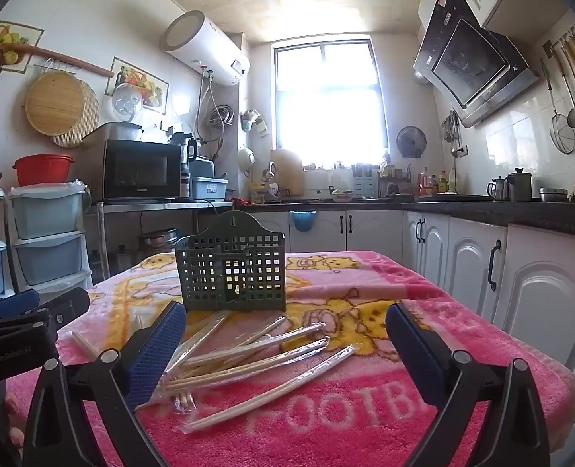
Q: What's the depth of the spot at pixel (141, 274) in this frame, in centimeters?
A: 59.0
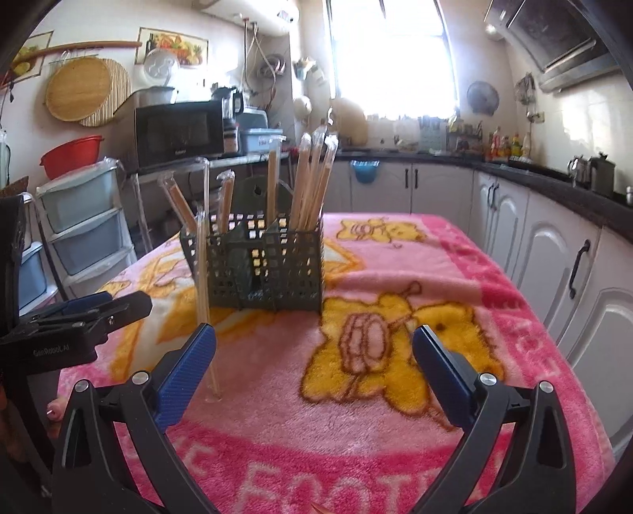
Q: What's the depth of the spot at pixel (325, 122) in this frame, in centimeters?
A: 163.5
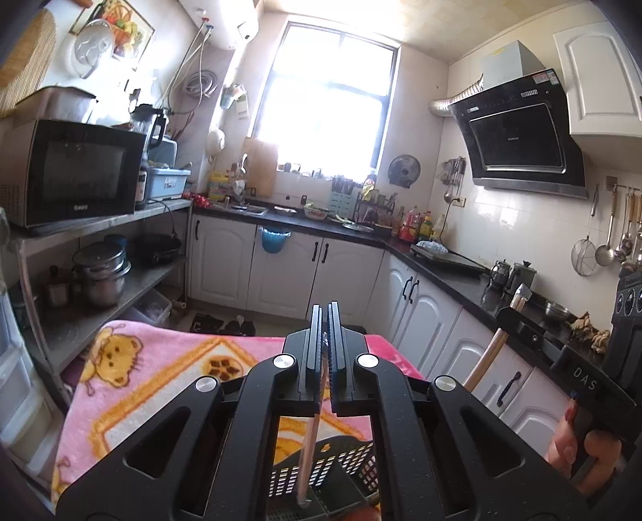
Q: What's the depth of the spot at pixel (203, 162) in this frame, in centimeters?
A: 156.4
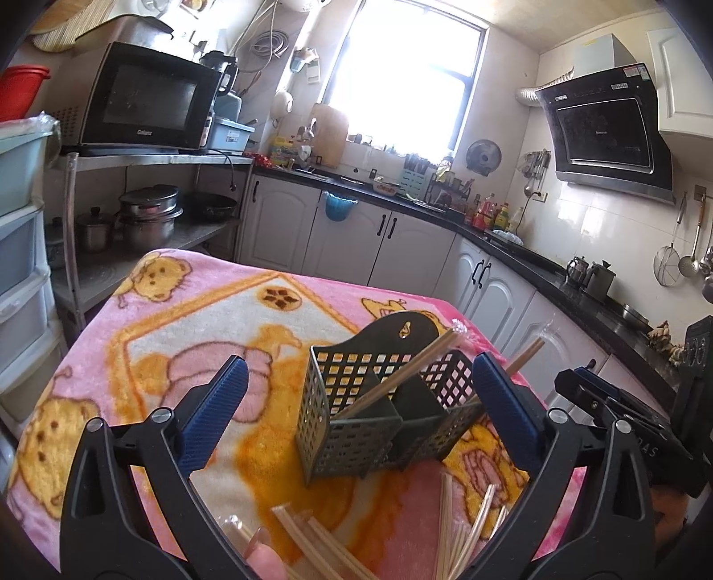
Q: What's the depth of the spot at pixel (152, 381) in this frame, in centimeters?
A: 24.3
